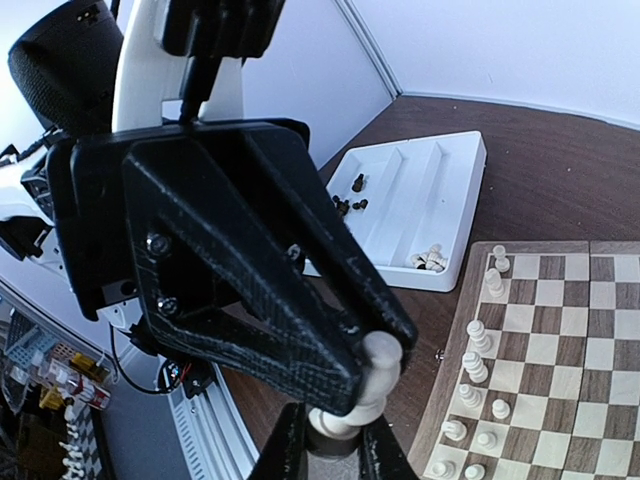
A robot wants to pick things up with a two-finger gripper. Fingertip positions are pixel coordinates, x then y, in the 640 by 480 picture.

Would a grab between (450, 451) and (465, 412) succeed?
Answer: Yes

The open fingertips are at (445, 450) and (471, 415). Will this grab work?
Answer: Yes

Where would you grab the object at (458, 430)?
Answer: [[444, 449], [469, 414]]

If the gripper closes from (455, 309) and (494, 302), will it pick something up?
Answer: No

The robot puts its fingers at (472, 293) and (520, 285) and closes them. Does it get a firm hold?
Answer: Yes

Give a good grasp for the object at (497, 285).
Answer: [[482, 286], [510, 290]]

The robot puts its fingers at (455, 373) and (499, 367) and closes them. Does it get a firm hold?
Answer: Yes

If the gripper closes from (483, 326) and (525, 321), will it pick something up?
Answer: No

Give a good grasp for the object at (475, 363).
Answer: [[447, 377], [507, 359]]

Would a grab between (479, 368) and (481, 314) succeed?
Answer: No

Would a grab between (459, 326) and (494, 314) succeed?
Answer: No

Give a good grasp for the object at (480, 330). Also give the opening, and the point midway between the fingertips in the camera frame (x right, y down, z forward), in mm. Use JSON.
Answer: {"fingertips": [[464, 338], [497, 340]], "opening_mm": 34, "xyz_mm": [148, 97, 290]}

